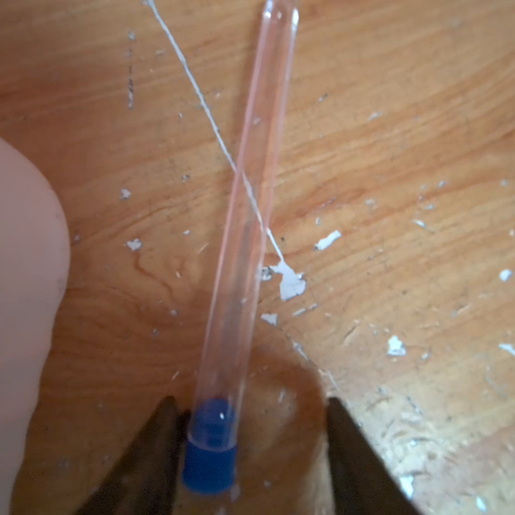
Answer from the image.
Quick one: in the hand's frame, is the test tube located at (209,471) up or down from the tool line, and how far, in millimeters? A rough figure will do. Down: 9 mm.
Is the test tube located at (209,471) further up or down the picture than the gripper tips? Down.
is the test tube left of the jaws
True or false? True.
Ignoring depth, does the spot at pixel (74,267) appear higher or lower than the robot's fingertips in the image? Higher.
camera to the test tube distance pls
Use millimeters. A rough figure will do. 88 mm.
